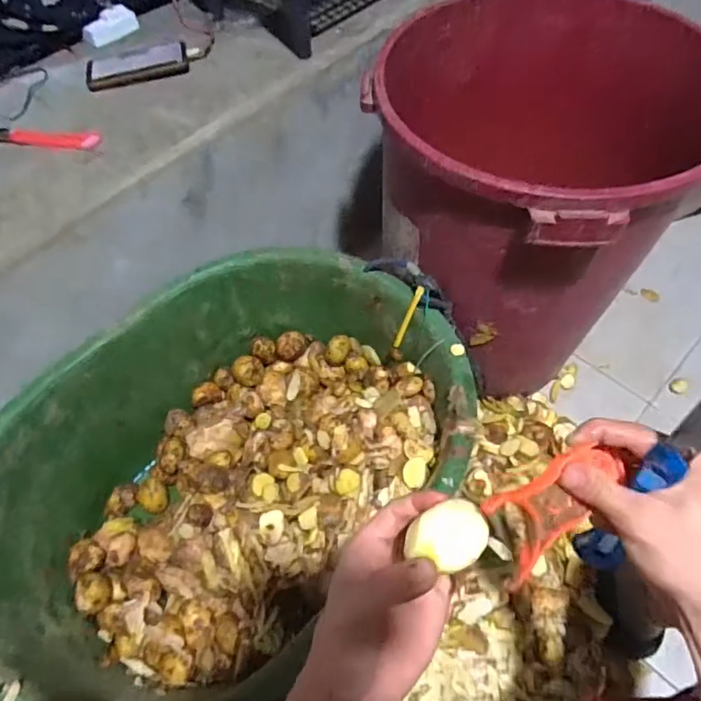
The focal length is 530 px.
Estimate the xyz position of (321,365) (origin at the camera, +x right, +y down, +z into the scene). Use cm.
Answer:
(-5.3, 2.7, 95.4)

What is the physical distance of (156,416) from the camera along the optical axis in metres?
0.894

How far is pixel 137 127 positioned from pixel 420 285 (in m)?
0.477

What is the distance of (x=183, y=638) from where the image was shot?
0.718m

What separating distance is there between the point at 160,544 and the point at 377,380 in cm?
44.1

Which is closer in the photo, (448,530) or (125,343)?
(448,530)

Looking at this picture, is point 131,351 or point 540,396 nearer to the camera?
point 131,351

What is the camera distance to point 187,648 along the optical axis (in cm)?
72.0

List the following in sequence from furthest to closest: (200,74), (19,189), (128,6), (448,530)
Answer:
(128,6)
(200,74)
(19,189)
(448,530)

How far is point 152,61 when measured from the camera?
0.858 meters

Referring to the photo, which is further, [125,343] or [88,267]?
[125,343]

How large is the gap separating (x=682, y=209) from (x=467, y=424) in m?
0.940

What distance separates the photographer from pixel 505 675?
0.684 m

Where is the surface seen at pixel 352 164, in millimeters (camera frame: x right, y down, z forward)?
(4, -375, 1075)

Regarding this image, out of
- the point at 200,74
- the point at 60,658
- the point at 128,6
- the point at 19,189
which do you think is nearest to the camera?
the point at 60,658

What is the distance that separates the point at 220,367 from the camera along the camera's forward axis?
935 mm

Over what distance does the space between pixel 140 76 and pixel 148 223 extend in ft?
0.915

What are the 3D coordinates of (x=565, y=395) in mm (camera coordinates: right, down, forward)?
(417, 89, 1033)

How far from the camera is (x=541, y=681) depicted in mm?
696

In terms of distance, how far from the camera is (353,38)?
2.958 ft

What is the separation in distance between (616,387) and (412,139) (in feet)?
2.275

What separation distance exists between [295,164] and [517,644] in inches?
31.77

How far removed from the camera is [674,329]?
3.612 ft
